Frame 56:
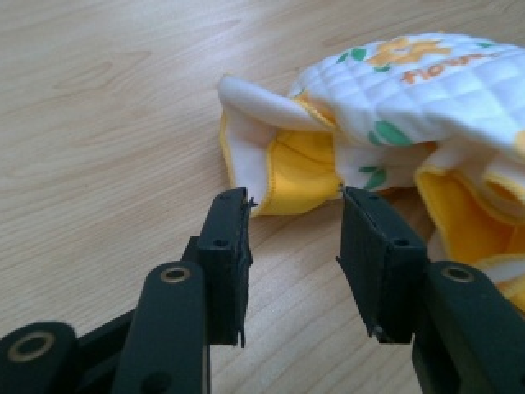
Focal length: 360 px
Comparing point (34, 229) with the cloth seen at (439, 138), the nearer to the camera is the cloth seen at (439, 138).
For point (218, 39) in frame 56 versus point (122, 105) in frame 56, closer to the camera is point (122, 105) in frame 56.
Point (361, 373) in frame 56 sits 141mm from the camera.
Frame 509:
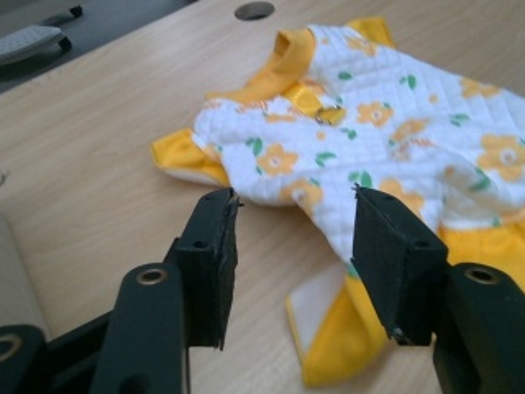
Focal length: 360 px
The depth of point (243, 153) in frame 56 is 162mm.
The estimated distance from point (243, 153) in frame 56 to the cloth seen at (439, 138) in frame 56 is 81mm.
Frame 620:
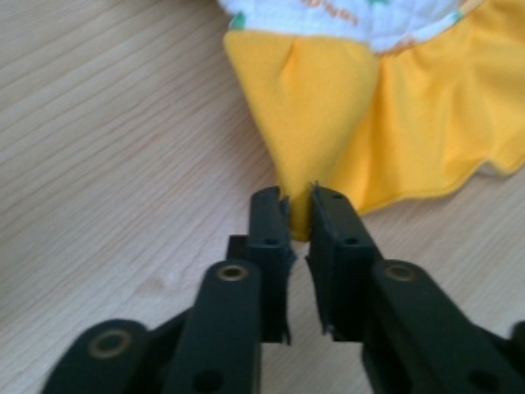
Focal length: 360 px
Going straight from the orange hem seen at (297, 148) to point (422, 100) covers 80mm.
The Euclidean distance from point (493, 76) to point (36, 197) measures 205mm.
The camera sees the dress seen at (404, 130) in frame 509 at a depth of 253mm.
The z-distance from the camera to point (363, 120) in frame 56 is 127mm.
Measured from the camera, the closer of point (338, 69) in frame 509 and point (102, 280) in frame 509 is point (102, 280) in frame 509.
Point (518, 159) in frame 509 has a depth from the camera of 207mm.
